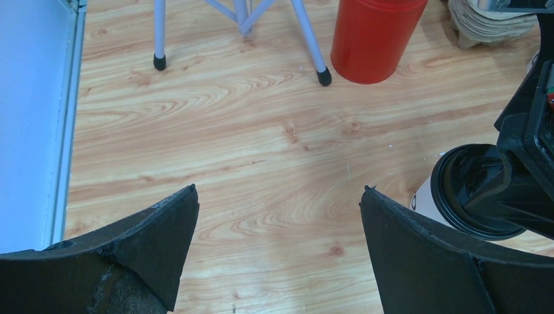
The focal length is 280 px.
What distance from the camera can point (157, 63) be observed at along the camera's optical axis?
1.465 feet

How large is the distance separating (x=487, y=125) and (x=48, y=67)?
71.1cm

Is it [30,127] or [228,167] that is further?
[30,127]

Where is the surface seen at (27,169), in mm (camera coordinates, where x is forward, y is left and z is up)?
(409, 373, -15)

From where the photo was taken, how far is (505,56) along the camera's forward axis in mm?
438

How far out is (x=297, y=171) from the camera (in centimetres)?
38.6

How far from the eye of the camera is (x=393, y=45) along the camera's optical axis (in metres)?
0.365

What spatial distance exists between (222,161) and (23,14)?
1.355 ft

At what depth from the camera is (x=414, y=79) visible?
1.414 feet

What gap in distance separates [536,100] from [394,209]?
0.337ft

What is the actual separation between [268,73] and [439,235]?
15.80 inches

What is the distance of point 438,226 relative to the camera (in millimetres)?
95

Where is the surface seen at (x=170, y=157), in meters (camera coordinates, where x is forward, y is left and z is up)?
(0.403, 0.160, 0.003)

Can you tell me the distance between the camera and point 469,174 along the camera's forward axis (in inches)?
9.97

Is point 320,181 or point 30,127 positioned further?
point 30,127

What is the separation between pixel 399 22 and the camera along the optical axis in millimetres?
327

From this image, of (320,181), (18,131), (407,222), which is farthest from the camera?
(18,131)
